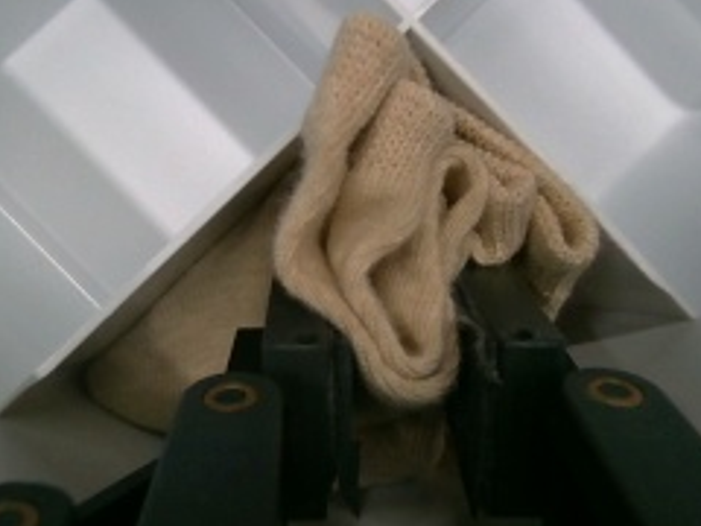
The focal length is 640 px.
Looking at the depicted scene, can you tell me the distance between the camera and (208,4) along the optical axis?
0.14 m

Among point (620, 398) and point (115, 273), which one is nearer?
point (620, 398)

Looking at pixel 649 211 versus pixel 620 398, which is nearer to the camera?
pixel 620 398

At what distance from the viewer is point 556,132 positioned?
146 millimetres

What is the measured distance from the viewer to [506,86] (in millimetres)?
145

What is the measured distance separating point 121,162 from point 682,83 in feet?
0.42

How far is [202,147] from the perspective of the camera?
0.450 ft

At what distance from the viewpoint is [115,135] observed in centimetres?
13.5

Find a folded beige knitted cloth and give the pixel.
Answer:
[416, 235]

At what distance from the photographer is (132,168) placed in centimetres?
13.5

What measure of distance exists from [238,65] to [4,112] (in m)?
0.05

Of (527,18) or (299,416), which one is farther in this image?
(527,18)

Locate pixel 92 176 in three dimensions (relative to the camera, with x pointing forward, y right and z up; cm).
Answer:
(13.4, -5.5, 1.9)

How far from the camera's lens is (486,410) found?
0.07 meters

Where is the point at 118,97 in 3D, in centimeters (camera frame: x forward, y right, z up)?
(13.5, -5.0, 3.6)

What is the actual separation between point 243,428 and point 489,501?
33 mm

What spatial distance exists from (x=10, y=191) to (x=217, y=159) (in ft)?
0.14

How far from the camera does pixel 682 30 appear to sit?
0.15 meters
